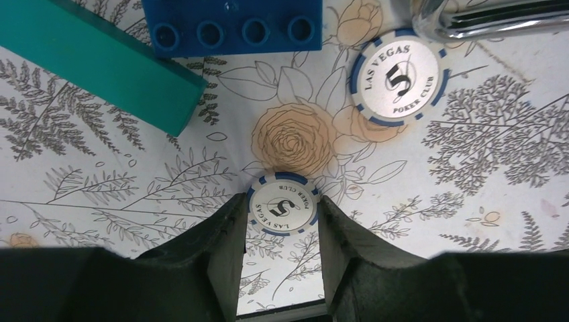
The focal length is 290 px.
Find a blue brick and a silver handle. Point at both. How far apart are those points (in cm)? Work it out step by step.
Blue brick: pixel (231, 23), depth ≈ 10.1 cm
Silver handle: pixel (490, 17), depth ≈ 10.3 cm
Difference across the image ≈ 9.3 cm
Depth difference = 10.3 - 10.1 = 0.2 cm
Distance = sqrt(difference across the image^2 + depth difference^2) = sqrt(9.3^2 + 0.2^2) = 9.3 cm
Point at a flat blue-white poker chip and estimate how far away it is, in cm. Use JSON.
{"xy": [282, 208], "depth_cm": 15.1}
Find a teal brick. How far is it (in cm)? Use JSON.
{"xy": [100, 77], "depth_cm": 10.9}
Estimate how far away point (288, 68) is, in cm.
11.9
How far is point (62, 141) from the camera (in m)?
0.137
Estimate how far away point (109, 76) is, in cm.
10.9
